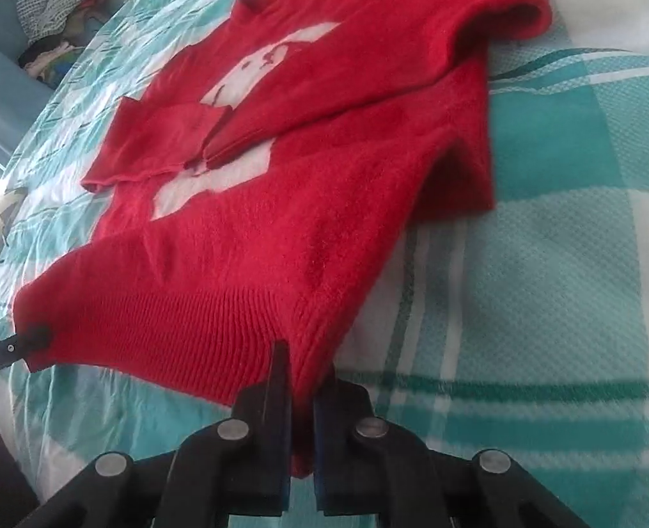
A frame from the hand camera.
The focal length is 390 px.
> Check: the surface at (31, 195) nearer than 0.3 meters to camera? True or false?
false
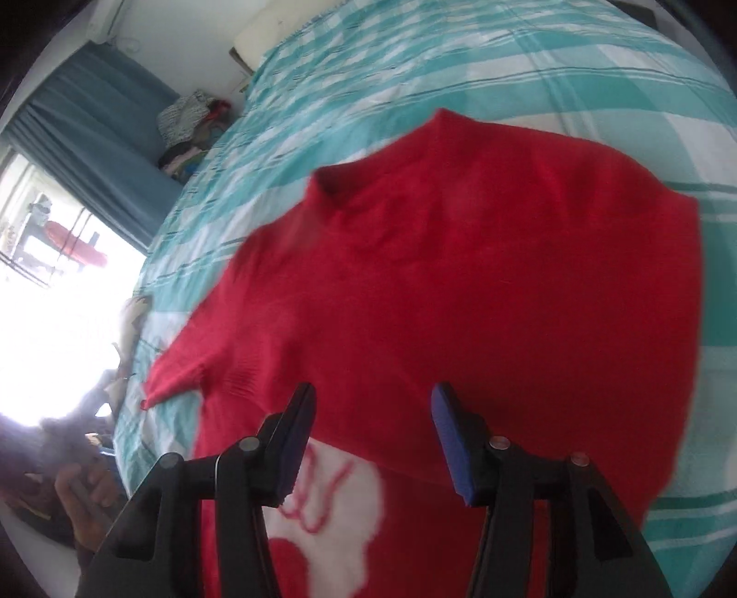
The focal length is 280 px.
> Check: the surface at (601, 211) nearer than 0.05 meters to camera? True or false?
false
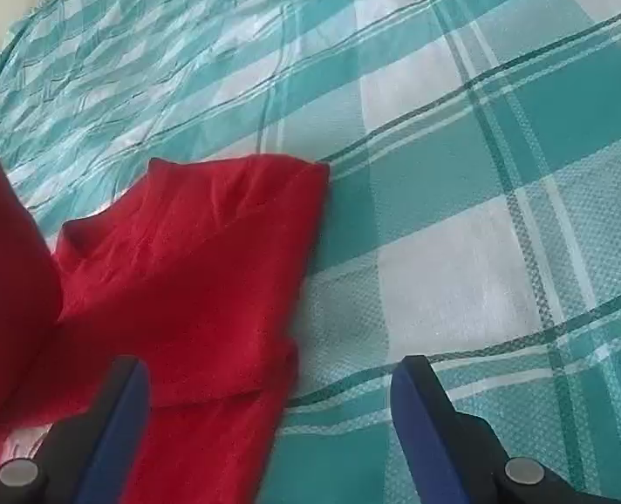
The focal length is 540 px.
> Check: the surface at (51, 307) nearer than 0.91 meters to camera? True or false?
true
